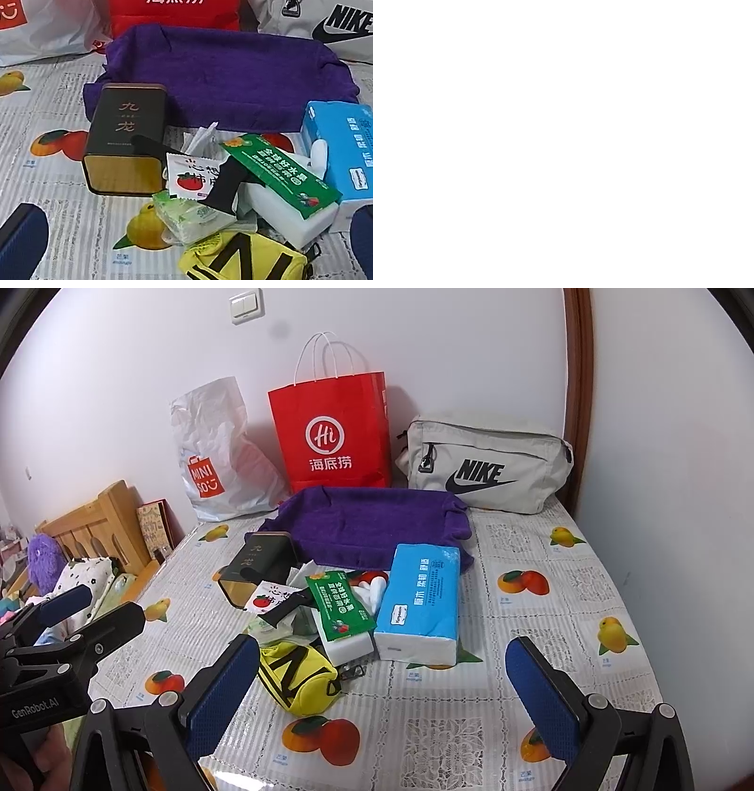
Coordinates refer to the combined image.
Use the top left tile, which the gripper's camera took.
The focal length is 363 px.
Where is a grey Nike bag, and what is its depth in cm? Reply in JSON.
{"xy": [339, 16], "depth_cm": 59.0}
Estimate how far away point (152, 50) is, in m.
0.593
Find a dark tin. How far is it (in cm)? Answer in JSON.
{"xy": [127, 148], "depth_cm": 34.0}
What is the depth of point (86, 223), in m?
0.339
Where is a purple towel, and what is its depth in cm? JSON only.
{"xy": [218, 75], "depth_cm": 55.7}
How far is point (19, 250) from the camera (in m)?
0.086
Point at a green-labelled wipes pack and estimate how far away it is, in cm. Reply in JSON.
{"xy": [283, 177], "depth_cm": 32.5}
